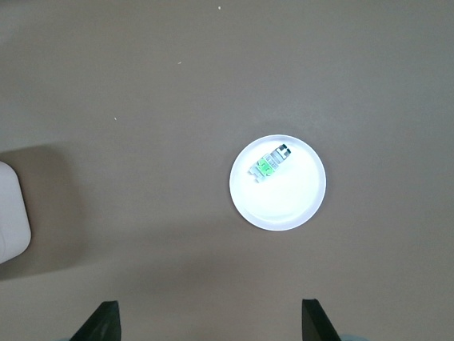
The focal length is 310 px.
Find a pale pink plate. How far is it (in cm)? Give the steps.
Location: (293, 208)
Endpoints: (229, 182), (326, 182)
Apparent size = 326 - 229 = 97 px
True size ≈ 18.5 cm
Depth = focal length × true size / apparent size = 310 × 18.5 / 97 = 59.1 cm
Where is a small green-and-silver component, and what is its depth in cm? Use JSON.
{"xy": [268, 164], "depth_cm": 57.9}
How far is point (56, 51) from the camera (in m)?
0.601
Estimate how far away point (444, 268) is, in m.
0.612
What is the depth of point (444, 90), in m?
0.584
